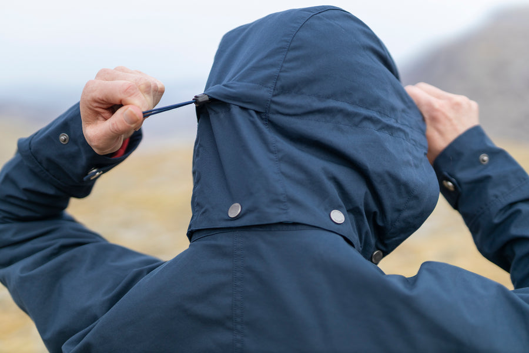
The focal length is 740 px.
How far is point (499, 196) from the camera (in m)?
0.921
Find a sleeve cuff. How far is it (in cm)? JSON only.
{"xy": [69, 154], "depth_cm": 86.7}
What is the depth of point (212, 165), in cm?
73.9
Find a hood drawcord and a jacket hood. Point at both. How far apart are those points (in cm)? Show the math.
Hood drawcord: at (195, 100), depth ≈ 74.5 cm
Jacket hood: at (311, 133), depth ≈ 73.5 cm
Offset across the image ≈ 12.1 cm
Depth offset = 74.5 - 73.5 = 1.0 cm
Straight-line distance = √(offset across the image² + depth offset²) = √(12.1² + 1.0²) = 12.1 cm
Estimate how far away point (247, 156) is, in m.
0.715
